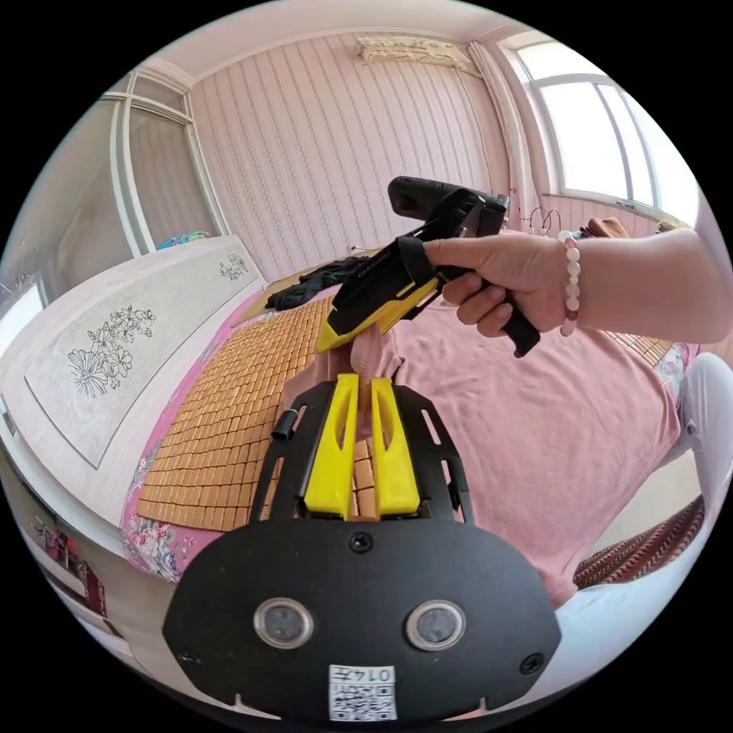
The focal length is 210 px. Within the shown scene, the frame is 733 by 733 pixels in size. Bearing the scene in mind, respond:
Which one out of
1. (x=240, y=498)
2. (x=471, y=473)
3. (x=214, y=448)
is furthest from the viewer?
(x=214, y=448)

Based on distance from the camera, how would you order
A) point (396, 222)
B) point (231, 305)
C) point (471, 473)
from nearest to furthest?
point (471, 473) → point (231, 305) → point (396, 222)

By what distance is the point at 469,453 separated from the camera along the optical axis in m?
0.239

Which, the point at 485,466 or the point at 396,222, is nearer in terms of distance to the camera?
the point at 485,466

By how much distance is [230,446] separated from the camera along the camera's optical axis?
1.195 feet

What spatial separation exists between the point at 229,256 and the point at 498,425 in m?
1.827

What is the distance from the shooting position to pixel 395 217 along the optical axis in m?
1.621

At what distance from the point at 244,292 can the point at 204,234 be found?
641mm

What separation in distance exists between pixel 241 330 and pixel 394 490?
1.066 m

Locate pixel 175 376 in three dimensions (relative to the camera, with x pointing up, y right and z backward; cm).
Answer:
(-0.9, -75.2, -64.2)

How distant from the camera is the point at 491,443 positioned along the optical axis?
9.49 inches

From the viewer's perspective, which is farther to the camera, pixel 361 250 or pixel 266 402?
pixel 361 250

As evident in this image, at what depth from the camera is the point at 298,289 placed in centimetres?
98.1

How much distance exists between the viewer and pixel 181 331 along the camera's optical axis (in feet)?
2.354

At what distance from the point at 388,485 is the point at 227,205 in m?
2.306

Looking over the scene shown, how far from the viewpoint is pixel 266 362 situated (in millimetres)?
593

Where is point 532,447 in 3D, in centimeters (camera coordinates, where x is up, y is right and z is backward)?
(-9.3, 21.0, -21.9)

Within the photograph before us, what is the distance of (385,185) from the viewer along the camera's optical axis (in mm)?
1432

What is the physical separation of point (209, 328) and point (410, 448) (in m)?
1.205

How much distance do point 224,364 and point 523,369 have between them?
85.4 centimetres

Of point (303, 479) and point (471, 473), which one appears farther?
point (471, 473)

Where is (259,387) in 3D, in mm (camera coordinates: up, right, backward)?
(-33, -272, -498)

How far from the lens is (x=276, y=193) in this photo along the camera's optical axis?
1339mm
